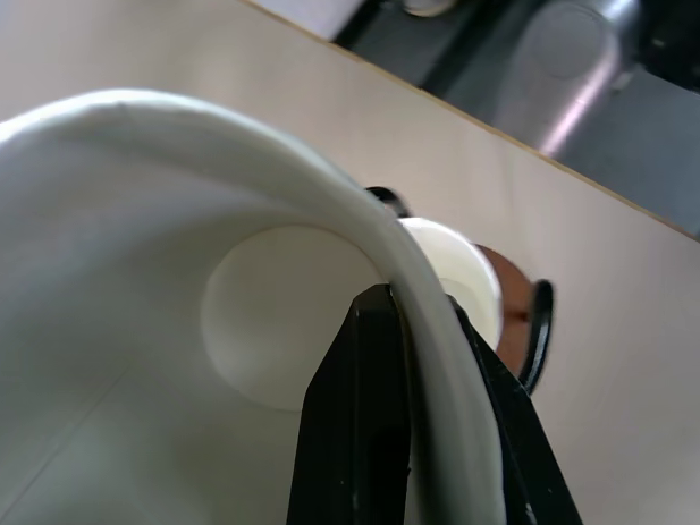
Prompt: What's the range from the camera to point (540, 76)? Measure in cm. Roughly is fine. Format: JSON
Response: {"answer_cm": 38}

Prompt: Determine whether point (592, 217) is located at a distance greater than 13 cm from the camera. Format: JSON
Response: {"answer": true}

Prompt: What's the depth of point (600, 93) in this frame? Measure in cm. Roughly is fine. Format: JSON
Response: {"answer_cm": 37}

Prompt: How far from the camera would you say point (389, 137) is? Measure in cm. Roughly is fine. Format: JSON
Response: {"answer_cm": 30}

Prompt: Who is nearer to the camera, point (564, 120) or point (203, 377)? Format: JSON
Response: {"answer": "point (203, 377)"}

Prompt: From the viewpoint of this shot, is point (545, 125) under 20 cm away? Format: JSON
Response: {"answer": false}

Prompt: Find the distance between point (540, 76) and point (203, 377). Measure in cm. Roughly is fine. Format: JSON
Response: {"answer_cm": 38}

